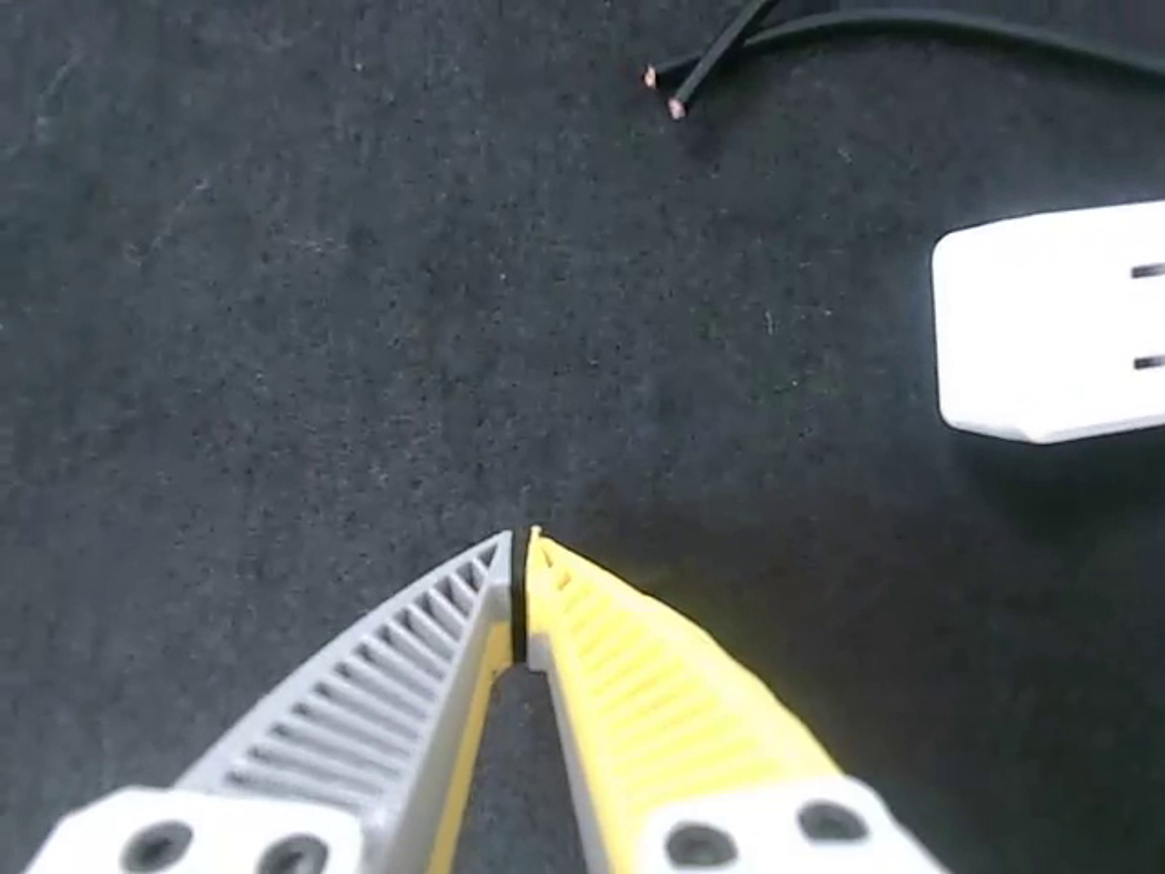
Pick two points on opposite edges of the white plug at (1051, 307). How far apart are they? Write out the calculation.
Real span ~ 3.1 cm
Edge pixels: (1047, 213), (1059, 441)
Span in the image = sqrt((1059 - 1047)**2 + (441 - 213)**2) = 228 px
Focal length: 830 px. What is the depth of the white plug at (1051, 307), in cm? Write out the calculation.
Depth = focal length * real span / span in the image = 830 * 3.1 / 228 = 11.3 cm
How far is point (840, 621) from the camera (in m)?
0.132
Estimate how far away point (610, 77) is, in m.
0.147
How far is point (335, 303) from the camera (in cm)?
14.7
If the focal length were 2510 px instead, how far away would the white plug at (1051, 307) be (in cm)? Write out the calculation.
Depth = focal length * real span / span in the image = 2510 * 3.1 / 228 = 34.1 cm
